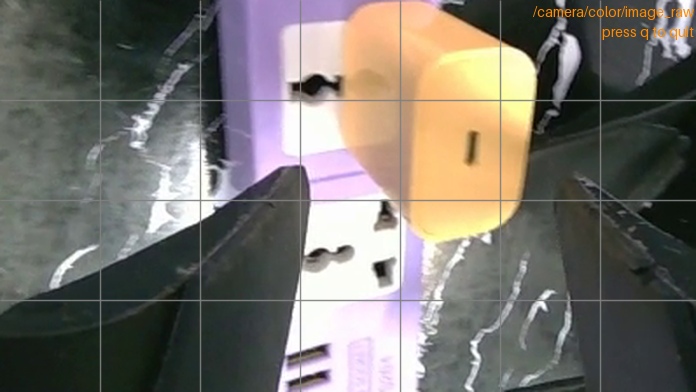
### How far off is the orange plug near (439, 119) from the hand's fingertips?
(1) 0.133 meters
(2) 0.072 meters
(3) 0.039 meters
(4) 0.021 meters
4

